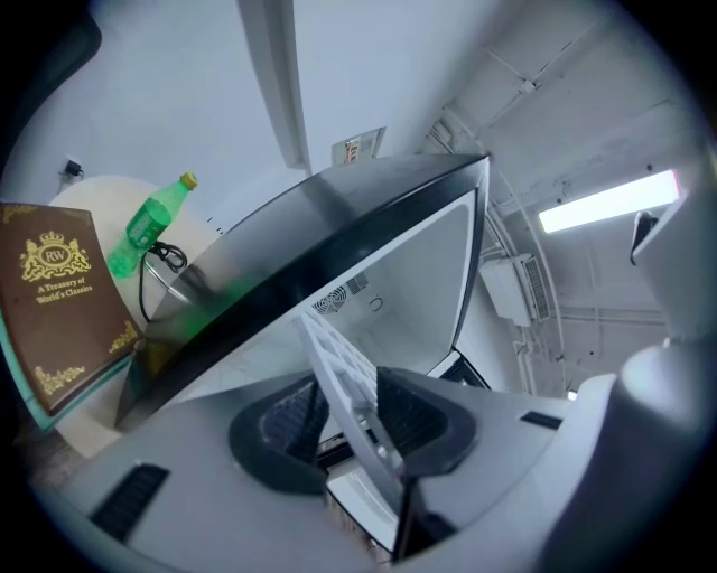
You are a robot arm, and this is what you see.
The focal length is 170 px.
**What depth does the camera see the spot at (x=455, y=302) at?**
about 21.7 cm

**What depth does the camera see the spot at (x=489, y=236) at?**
about 188.7 cm

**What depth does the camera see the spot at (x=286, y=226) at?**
about 12.2 cm

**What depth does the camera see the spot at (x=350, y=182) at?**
about 14.4 cm

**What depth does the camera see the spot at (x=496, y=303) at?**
about 201.4 cm

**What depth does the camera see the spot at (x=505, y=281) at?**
about 171.5 cm

